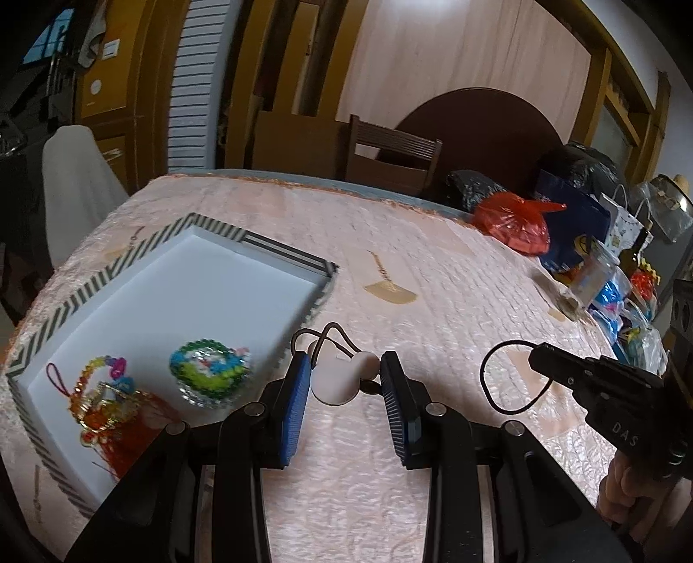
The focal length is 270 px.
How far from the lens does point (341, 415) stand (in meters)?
0.203

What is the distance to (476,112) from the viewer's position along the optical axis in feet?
3.063

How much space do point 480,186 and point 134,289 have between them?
1006mm

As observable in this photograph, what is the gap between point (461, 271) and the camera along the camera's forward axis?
0.434 meters

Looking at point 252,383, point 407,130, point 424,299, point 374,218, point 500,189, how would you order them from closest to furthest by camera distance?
1. point 252,383
2. point 424,299
3. point 374,218
4. point 500,189
5. point 407,130

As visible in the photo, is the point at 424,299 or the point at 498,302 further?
the point at 498,302

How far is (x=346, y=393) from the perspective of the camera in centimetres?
12.5

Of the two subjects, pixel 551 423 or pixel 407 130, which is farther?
pixel 407 130

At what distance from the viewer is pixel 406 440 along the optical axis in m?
0.070

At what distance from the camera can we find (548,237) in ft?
1.841

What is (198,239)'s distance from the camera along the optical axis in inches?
12.85

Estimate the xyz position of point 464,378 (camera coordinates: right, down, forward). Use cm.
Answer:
(12.8, 9.5, 26.0)

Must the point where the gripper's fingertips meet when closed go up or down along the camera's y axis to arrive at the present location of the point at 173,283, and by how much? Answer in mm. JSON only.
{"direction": "up", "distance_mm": 44}

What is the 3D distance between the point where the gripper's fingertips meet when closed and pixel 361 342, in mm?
140

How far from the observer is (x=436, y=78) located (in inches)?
34.28

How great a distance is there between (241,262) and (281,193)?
249 millimetres

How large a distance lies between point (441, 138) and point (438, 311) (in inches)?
40.56

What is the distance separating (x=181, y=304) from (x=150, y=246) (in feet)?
0.324

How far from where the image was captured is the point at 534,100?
2.927 feet

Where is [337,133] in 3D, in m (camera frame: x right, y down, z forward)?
(-0.035, -0.593, 0.878)

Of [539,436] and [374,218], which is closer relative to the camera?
[539,436]

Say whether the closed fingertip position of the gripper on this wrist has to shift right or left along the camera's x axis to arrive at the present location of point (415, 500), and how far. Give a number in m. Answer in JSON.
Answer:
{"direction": "right", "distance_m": 0.053}

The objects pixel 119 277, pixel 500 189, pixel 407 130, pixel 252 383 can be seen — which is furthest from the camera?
pixel 407 130

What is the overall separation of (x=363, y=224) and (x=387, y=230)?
0.154 ft

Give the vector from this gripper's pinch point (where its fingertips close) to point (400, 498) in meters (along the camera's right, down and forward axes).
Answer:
(0.041, 0.123, 0.024)

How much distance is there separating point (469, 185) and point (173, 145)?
1182 millimetres

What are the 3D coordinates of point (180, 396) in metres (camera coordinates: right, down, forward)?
(-0.134, 0.085, 0.172)
